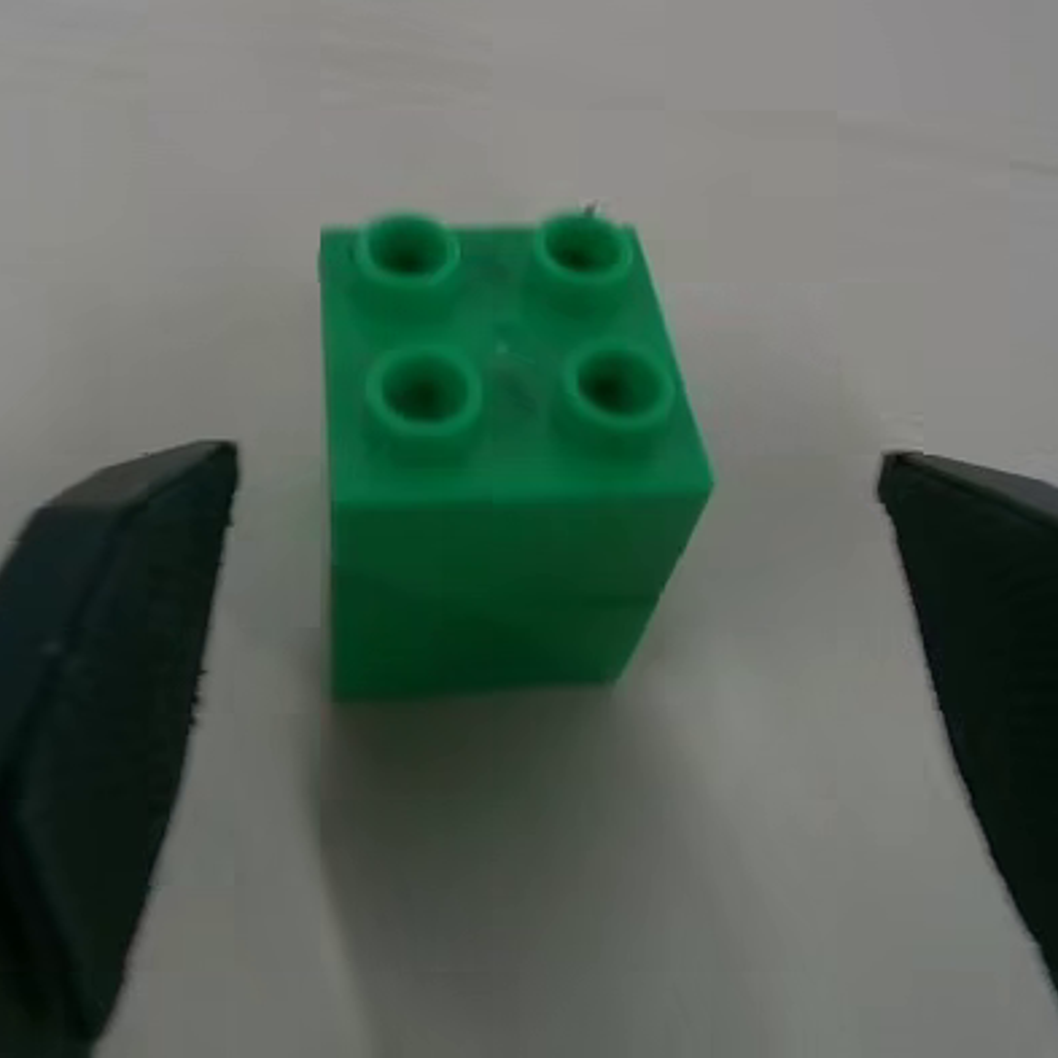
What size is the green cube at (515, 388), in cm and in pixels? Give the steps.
Physical size ≈ 5.0 cm
Edges: (511, 226), (523, 686)
Apparent size = √((523 − 511)² + (686 − 226)²) = 460 px
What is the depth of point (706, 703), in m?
0.116
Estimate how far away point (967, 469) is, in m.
0.096
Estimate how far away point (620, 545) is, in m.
0.097
